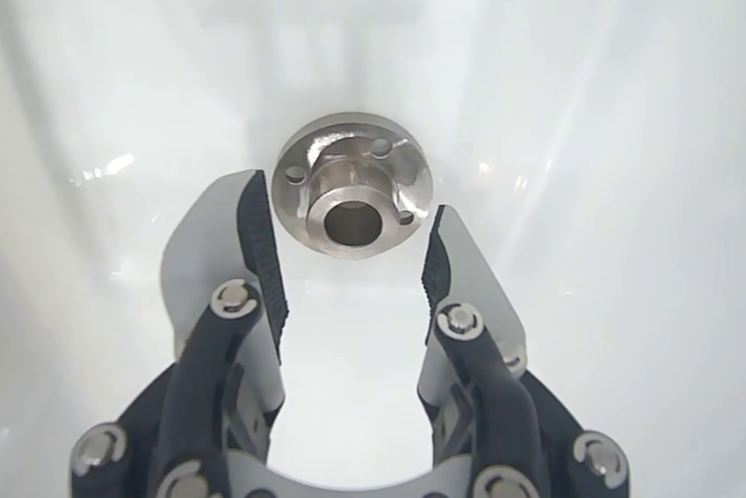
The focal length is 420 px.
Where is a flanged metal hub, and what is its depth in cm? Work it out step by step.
Location: (353, 186)
Endpoints: (352, 113), (352, 259)
Apparent size = 259 - 113 = 146 px
Actual size ~ 4.7 cm
Distance = focal length * actual size / apparent size = 420 * 4.7 / 146 = 13.5 cm
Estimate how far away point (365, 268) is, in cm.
17.7
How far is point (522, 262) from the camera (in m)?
0.18
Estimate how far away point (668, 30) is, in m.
0.12
